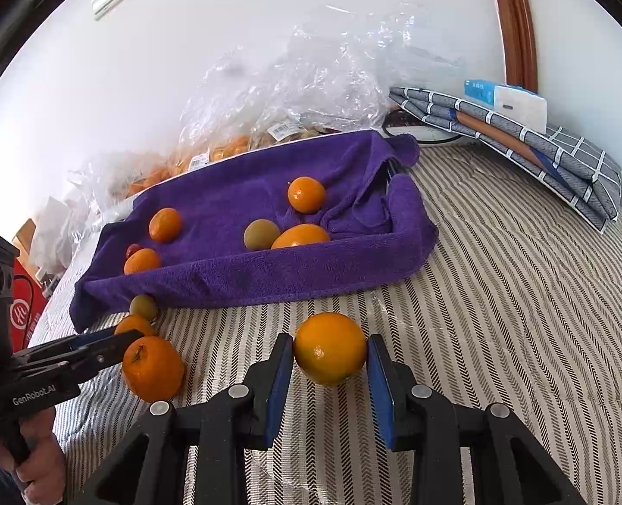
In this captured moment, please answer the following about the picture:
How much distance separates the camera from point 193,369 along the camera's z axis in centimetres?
14.9

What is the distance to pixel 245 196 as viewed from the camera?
0.294m

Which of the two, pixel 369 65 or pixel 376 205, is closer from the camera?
pixel 376 205

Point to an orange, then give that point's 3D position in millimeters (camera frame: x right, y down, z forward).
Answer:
(330,354), at (8, 41, 102)

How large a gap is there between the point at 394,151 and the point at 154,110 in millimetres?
491

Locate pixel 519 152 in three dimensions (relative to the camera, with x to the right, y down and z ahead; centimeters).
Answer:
(20.8, -10.9, 19.5)

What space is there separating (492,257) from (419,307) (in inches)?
2.87

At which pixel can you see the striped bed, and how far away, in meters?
(519, 303), 0.123 meters

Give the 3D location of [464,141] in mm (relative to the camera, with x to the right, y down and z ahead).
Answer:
(196, -150, 284)

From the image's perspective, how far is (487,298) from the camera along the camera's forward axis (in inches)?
5.26

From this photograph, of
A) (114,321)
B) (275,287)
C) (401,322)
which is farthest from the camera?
(114,321)

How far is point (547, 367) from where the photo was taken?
89mm

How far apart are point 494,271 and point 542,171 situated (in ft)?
0.481

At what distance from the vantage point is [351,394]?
0.117 m

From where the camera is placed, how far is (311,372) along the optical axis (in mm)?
105

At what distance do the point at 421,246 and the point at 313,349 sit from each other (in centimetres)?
9.0

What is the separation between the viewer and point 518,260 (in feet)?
0.482

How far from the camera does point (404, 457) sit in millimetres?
85

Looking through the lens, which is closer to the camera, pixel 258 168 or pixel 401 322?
pixel 401 322
